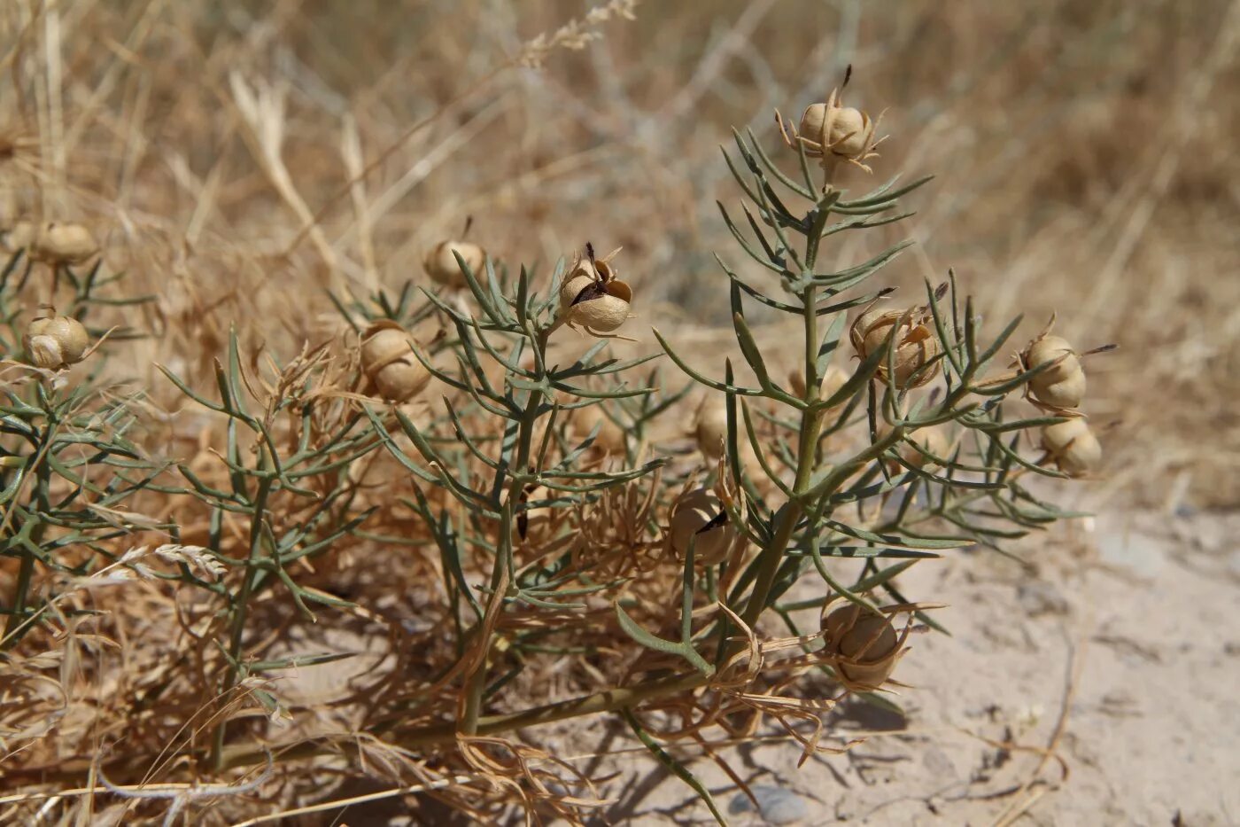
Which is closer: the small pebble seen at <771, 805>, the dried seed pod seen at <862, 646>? dried seed pod
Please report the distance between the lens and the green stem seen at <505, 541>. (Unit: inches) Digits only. 7.2
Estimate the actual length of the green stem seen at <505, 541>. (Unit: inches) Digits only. 1.8
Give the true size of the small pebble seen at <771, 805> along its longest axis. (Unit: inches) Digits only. 0.4
